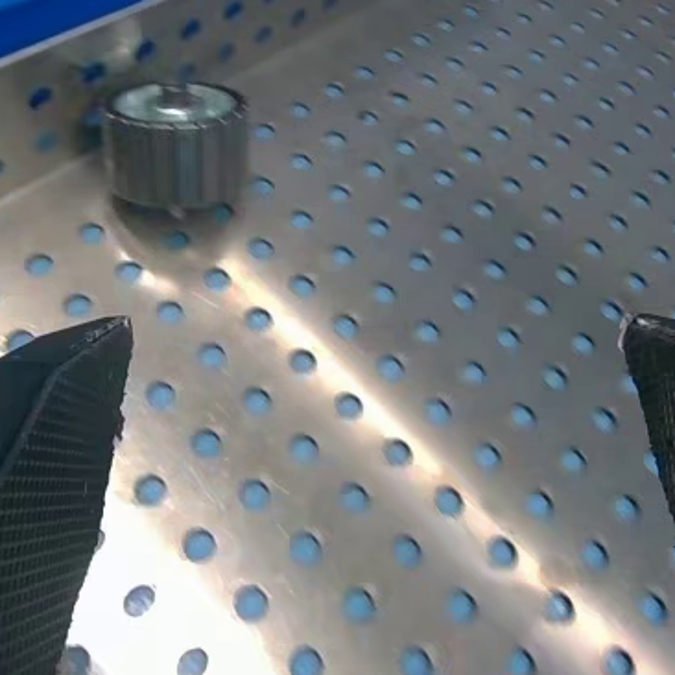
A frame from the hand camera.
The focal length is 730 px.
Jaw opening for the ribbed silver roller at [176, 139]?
Just about 3.6 centimeters.
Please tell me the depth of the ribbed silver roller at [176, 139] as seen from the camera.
Maybe 18.0 centimeters.
